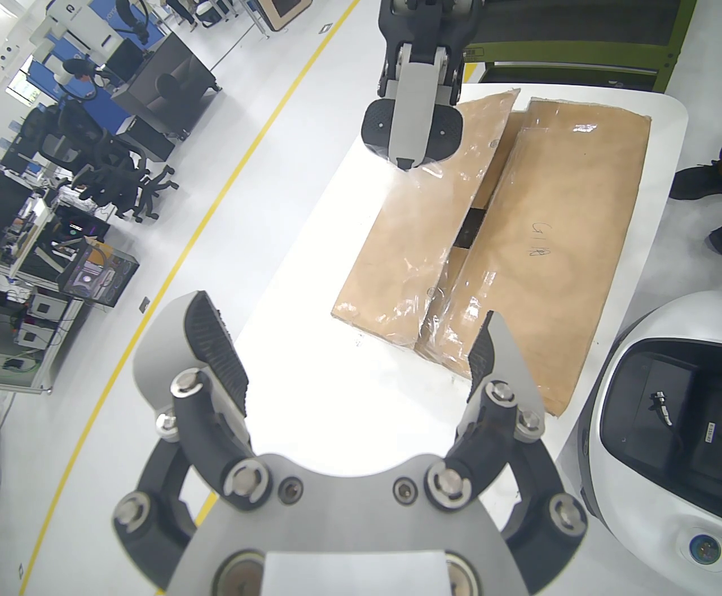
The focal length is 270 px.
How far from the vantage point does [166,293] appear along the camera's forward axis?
2.061m

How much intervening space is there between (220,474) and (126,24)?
4304 mm

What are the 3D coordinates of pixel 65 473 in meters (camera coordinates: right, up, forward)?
(-2.344, -1.403, 1.973)

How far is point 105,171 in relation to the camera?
2.332m

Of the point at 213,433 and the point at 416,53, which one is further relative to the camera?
the point at 416,53

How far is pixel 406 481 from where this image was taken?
6.1cm

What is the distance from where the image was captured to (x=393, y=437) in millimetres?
404

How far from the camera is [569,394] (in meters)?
0.199

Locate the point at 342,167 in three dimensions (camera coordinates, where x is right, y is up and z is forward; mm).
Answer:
(-22, 323, 640)

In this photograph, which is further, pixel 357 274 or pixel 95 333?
pixel 95 333

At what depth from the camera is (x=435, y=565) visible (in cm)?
4.7

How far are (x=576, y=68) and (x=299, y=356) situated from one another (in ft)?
3.666

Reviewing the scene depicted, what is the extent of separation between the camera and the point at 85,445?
1950 mm

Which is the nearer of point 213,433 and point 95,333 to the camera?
point 213,433

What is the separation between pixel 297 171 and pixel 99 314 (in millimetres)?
2436

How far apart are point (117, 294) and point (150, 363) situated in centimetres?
313.7

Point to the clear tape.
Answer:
[452,305]

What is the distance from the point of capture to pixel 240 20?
11.651ft
